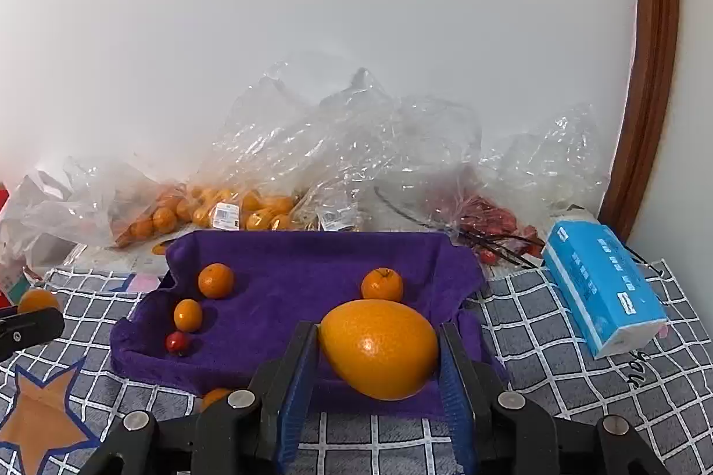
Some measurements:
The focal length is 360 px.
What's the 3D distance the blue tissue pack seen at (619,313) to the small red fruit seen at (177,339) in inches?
16.7 inches
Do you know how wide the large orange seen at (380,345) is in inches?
1.5 inches
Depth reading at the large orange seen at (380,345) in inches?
4.0 inches
